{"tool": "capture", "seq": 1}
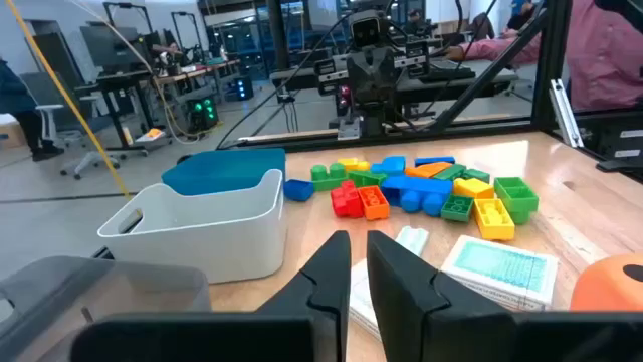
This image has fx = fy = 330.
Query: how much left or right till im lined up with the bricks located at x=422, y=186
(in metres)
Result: right by 0.129
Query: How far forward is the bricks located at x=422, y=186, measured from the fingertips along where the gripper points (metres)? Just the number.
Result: 0.340
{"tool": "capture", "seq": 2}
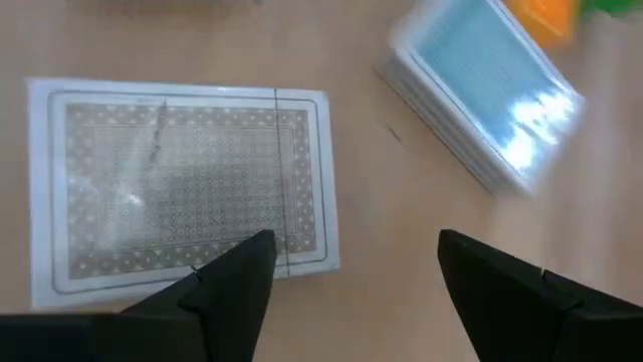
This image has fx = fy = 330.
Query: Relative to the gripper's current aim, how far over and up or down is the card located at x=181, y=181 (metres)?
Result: left by 0.056, up by 0.021
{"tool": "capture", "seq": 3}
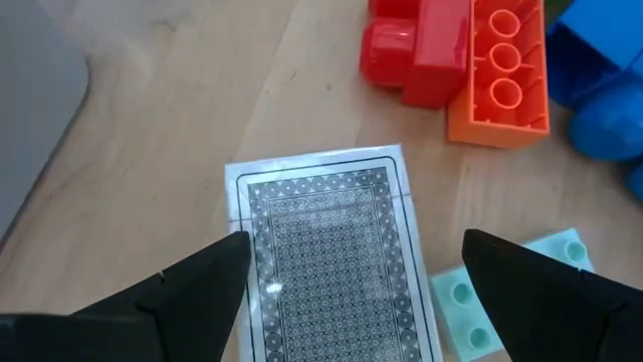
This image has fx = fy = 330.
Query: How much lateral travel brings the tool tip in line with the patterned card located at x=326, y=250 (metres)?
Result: left by 0.009
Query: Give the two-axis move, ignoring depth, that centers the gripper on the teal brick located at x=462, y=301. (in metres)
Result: right by 0.037, down by 0.020
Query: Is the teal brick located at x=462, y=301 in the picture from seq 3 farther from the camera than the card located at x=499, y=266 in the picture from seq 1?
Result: nope
